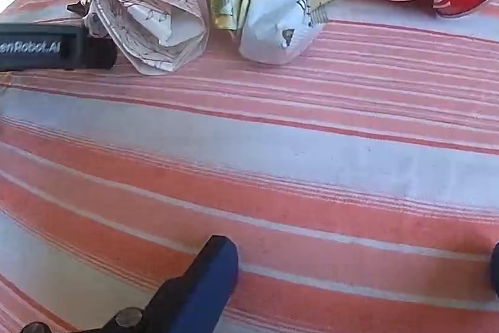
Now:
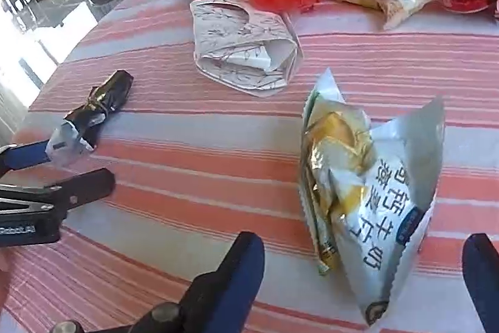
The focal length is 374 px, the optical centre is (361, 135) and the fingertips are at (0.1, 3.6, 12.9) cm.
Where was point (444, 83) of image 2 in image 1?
[358, 80]
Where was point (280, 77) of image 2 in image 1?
[168, 56]
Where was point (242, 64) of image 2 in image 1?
[140, 22]
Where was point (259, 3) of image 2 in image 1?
out of view
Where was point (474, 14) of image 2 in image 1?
[408, 4]
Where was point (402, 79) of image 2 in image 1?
[308, 72]
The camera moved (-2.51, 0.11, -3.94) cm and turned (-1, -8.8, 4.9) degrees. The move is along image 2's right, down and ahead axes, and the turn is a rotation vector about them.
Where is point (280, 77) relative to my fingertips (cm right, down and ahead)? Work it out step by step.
In image 1: (168, 56)
Lens distortion: too large to triangulate
Estimated depth ≈ 21.5 cm
Right of the camera ≈ -4.8 cm
Down from the camera ≈ -3.4 cm
Offset = (right, down, depth) - fingertips = (-4.8, -3.4, 21.5) - (0.1, 3.6, 12.9) = (-4.9, -7.0, 8.6) cm
Between the fingers? no
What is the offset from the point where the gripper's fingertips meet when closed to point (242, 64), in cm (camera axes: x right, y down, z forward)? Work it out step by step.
In image 1: (140, 22)
Lens distortion: too large to triangulate
Estimated depth ≈ 19.5 cm
Right of the camera ≈ -6.5 cm
Down from the camera ≈ -3.9 cm
Offset = (right, down, depth) - fingertips = (-6.5, -3.9, 19.5) - (0.1, 3.6, 12.9) = (-6.6, -7.5, 6.6) cm
Between the fingers? no
